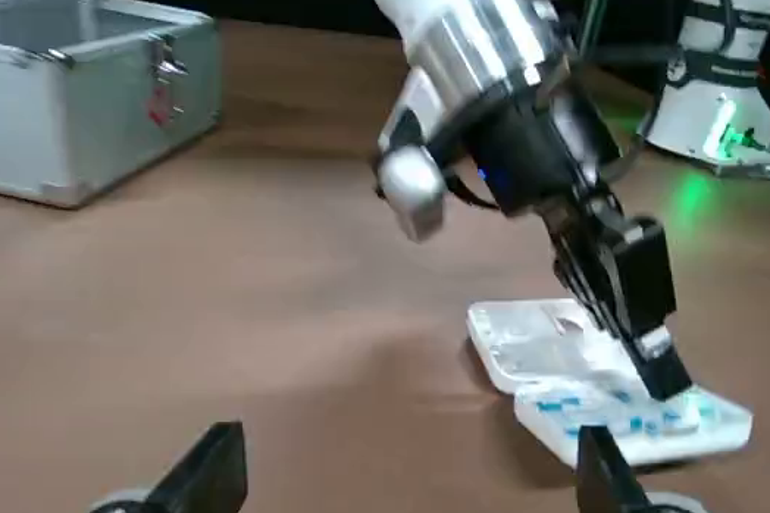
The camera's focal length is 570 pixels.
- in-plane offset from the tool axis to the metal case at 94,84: Left by 26.1 centimeters / up by 13.8 centimeters
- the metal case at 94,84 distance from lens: 42.6 centimeters
